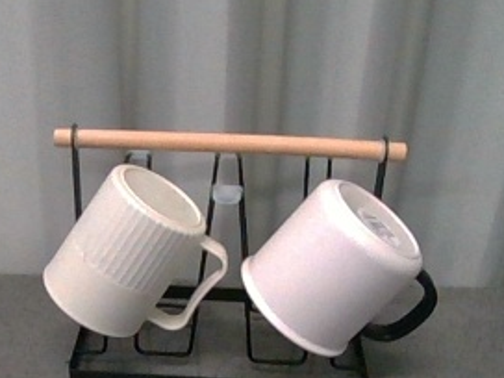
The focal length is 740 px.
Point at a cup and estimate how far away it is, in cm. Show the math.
Position in the image: (139, 232)
Edge pixels: (93, 331), (186, 195)
Size in the image = sqrt((186 - 93)^2 + (331 - 195)^2) = 165 px
True size: about 11.5 cm
Depth = focal length * true size / size in the image = 740 * 11.5 / 165 = 51.6 cm
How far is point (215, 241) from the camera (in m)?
0.517
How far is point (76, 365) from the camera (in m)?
0.572
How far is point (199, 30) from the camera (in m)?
0.593
